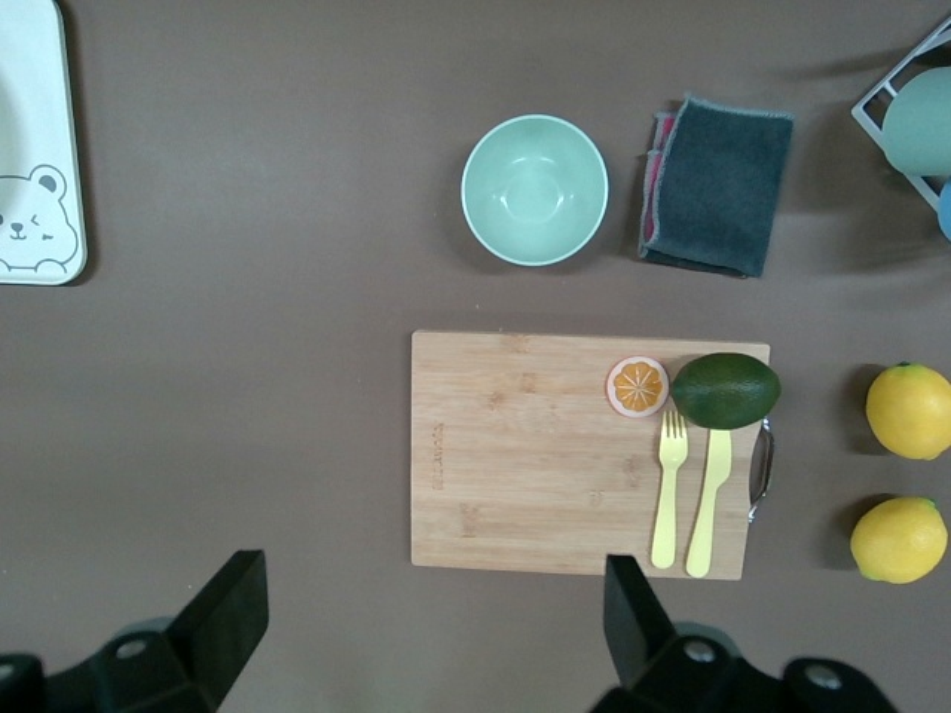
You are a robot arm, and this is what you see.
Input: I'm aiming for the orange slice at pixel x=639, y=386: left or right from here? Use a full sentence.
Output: Relative to the gripper, the orange slice at pixel x=639, y=386 is on the right.
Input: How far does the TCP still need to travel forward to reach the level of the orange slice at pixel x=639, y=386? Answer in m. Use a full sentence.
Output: Along the tool axis, the orange slice at pixel x=639, y=386 sits beyond the tool tip by 0.372 meters.
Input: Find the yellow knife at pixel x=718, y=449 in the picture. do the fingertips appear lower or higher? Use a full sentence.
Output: The fingertips are lower in the picture.
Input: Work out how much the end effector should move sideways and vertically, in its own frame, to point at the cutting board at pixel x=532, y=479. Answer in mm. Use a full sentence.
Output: To line the gripper up with the cutting board at pixel x=532, y=479 in its own frame, it should move 67 millimeters right and 104 millimeters down.
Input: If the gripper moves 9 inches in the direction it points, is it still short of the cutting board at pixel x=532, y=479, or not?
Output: Yes.
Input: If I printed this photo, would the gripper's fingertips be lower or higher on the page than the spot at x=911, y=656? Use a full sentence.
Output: The gripper's fingertips are higher in the photo.
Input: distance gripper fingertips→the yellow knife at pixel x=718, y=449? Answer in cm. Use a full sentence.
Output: The straight-line distance between the gripper tips and the yellow knife at pixel x=718, y=449 is 44.9 centimeters.
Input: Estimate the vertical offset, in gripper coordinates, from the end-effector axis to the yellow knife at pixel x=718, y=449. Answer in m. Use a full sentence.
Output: The TCP, moving up or down in the gripper frame to center on the yellow knife at pixel x=718, y=449, needs to go 0.070 meters down.
